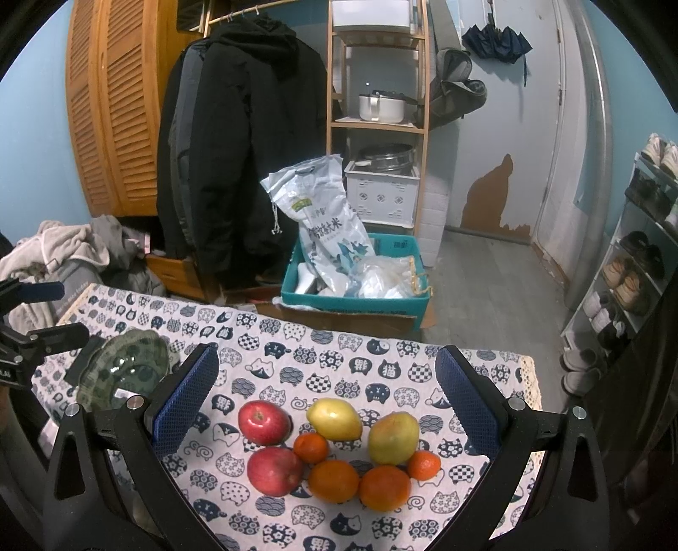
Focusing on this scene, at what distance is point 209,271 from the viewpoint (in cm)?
72.3

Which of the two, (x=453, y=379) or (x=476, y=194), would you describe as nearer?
(x=453, y=379)

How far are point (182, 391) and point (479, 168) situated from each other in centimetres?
168.8

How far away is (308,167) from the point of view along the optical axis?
24.12 inches

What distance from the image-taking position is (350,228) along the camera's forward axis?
719 mm

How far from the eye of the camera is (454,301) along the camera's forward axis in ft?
3.49

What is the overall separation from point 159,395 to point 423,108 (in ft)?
2.80

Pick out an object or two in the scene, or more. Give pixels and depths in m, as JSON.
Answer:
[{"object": "yellow pear", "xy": [335, 418], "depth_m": 0.308}, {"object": "wooden shelf", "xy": [377, 126], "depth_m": 0.664}, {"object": "green-yellow mango", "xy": [393, 438], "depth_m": 0.283}, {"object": "teal crate", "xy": [356, 293], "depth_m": 0.628}, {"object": "cat-print tablecloth", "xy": [348, 369], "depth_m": 0.425}]

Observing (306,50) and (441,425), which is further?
(306,50)

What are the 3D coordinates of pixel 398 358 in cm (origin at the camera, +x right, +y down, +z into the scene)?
(12.0, 14.4, 42.2)

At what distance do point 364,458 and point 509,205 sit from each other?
5.556 feet

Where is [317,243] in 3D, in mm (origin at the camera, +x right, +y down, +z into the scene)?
(-25, -77, 647)

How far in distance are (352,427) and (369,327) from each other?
1.115 feet

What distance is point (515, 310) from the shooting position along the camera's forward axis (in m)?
0.99

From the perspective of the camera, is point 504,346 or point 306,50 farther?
point 504,346

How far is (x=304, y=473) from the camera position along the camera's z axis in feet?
0.92

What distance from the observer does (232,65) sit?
0.48 metres

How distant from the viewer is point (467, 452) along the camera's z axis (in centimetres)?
28.7
